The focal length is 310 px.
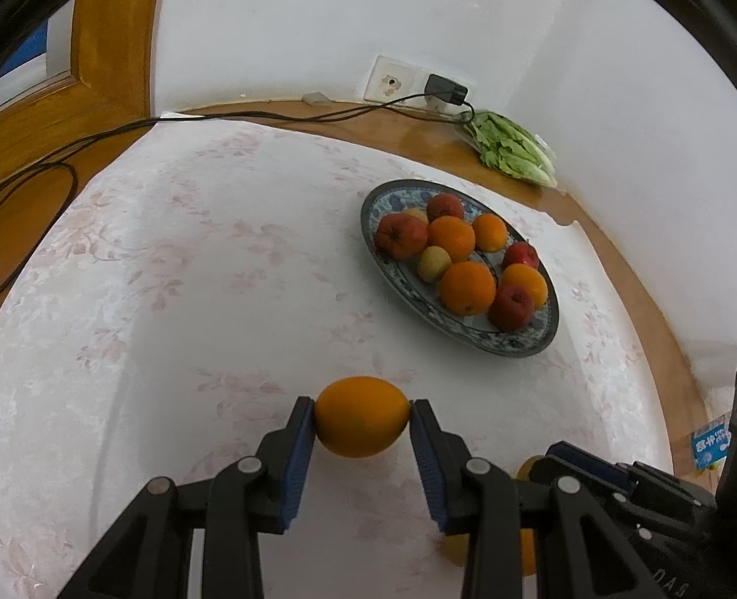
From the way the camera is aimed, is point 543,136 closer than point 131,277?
No

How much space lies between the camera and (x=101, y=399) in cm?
9.8

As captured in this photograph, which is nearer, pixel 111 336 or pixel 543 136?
pixel 111 336

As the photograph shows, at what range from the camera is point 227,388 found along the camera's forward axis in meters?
0.13

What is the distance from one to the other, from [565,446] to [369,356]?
0.413 feet

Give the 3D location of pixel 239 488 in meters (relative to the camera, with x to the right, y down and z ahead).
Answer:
(-0.033, 0.047, 0.063)

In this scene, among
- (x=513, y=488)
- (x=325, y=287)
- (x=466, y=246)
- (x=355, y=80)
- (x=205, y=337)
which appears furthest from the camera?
(x=355, y=80)

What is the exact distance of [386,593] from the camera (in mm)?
89

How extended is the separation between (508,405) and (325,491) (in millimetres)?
123

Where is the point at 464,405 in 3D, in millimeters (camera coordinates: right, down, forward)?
(55, 59, 162)

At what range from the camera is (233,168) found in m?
0.23

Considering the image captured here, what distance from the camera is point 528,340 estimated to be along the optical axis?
195 millimetres

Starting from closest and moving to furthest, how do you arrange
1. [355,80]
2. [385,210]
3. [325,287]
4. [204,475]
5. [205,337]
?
1. [204,475]
2. [205,337]
3. [325,287]
4. [385,210]
5. [355,80]

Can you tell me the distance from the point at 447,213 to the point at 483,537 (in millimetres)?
222

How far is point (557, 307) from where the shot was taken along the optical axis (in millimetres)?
222

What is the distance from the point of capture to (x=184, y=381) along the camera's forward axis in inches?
4.73

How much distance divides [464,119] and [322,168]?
31.8cm

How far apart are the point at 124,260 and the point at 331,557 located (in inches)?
7.63

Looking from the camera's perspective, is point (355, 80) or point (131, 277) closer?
point (131, 277)

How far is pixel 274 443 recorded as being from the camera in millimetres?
85

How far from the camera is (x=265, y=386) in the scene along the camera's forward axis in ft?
0.44

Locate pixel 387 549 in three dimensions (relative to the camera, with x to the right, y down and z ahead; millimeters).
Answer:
(10, 109, 103)

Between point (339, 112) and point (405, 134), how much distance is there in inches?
3.95
